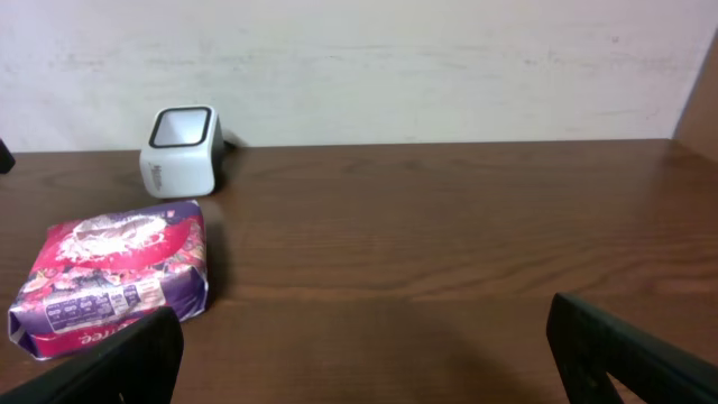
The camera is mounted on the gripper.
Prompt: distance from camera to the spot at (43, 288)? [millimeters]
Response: 260

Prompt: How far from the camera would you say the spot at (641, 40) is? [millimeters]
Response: 539

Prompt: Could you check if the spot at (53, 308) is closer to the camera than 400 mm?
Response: Yes.

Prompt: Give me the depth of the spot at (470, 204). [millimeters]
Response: 449

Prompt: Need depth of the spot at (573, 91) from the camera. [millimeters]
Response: 575

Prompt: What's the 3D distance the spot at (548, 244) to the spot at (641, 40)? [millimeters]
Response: 396

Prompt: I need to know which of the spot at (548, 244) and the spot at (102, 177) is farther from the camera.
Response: spot at (102, 177)

